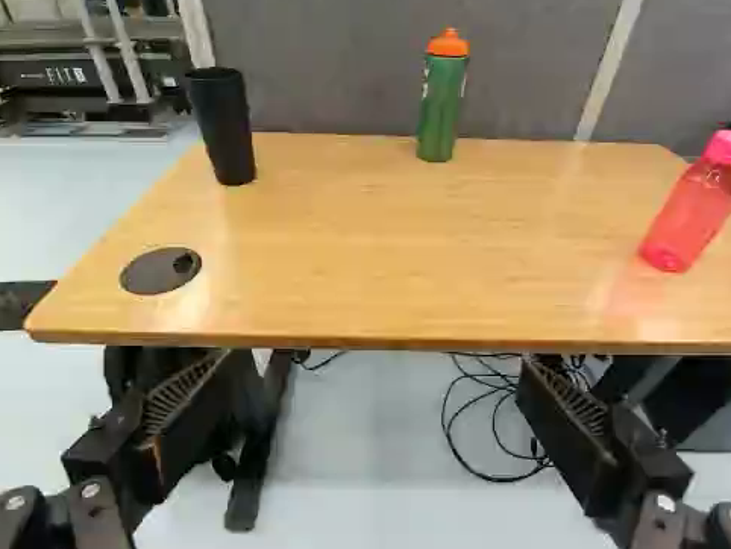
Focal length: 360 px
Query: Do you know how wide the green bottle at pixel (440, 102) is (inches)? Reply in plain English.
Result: 2.8 in
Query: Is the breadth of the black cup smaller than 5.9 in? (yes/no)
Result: Yes.
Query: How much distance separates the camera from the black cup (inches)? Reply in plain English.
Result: It's roughly 21.1 in from the lens.
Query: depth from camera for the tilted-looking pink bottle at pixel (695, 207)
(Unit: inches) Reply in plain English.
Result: Somewhere near 16.1 in.
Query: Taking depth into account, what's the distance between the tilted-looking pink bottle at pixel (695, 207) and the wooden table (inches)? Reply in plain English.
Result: Somewhere around 14.8 in.
